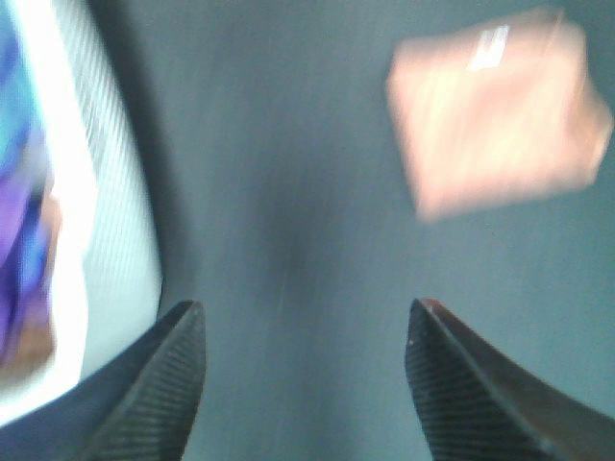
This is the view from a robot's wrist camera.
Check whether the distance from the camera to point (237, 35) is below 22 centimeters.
nope

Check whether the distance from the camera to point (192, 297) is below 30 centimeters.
nope

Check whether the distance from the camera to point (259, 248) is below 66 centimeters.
yep

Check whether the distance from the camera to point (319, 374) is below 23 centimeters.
nope

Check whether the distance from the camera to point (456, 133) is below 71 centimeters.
yep

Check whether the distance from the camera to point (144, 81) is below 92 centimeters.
yep

